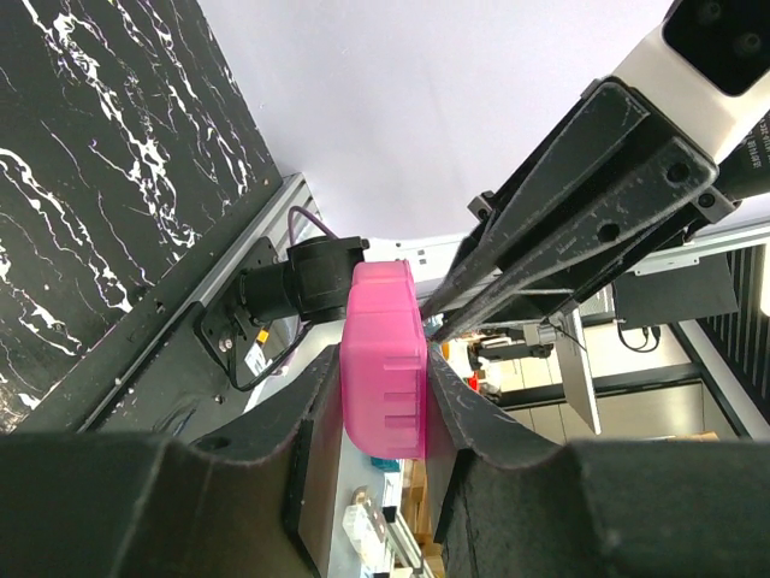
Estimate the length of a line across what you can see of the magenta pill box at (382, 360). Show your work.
Actual size: about 2.3 cm
Endpoints: (341, 360), (426, 360)
Apparent size = 426 - 341 = 85 px
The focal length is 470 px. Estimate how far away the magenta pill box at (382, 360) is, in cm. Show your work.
Distance from the camera = focal length * actual size / apparent size = 470 * 2.3 / 85 = 12.7 cm
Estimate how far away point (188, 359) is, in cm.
43.1
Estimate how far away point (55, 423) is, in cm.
30.9
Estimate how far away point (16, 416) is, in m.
0.283
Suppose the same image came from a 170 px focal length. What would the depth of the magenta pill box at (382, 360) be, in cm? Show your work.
Distance from the camera = focal length * actual size / apparent size = 170 * 2.3 / 85 = 4.6 cm
